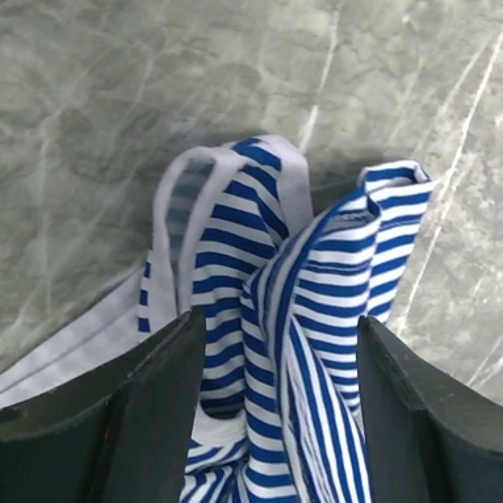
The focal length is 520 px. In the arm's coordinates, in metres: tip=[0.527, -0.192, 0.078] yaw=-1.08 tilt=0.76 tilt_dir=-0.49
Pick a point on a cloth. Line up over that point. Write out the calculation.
Cloth: at (283, 280)
Spot straight below the gripper: (209, 268)
Gap right in the picture ~ 0.013 m
Gap up in the picture ~ 0.003 m
Picture right, in the arm's axes = (cos(yaw), sin(yaw)) = (cos(-1.08), sin(-1.08)) = (0.471, -0.882)
Picture up, in the arm's axes = (-sin(yaw), cos(yaw)) = (0.882, 0.471)
Move = gap right * picture right + gap up * picture up = 0.013 * (0.471, -0.882) + 0.003 * (0.882, 0.471) = (0.009, -0.010) m
New position = tip + move = (0.527, -0.192) + (0.009, -0.010) = (0.536, -0.202) m
Length of the move = sqrt(0.009**2 + (-0.010)**2) = 0.013 m
Already lined up (within 0.02 m)? 0.013 < 0.02, so yes
